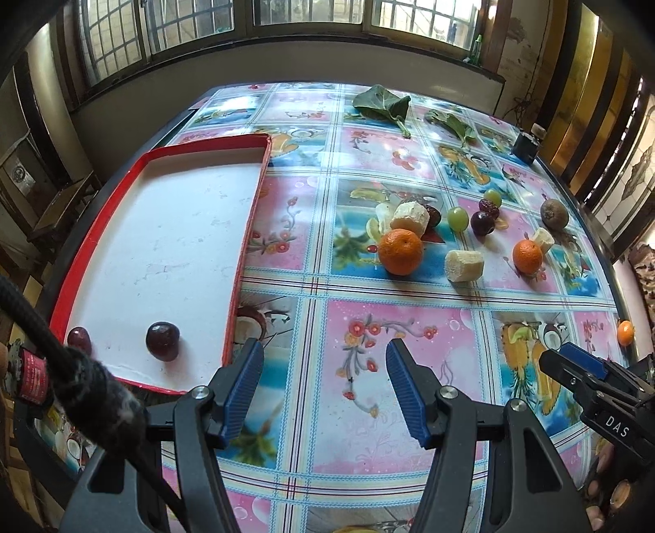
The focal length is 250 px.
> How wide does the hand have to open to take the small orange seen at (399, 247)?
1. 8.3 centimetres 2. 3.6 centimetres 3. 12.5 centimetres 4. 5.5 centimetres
2. 3.6 centimetres
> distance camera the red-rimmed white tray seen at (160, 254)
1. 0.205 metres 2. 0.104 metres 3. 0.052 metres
1. 0.205 metres
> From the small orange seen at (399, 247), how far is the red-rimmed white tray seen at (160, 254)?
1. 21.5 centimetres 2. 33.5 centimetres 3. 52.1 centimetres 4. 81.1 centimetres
1. 21.5 centimetres
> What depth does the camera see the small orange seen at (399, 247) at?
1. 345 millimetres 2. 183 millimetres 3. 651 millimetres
2. 183 millimetres
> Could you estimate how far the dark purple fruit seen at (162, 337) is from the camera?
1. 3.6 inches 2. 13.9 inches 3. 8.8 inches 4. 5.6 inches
4. 5.6 inches
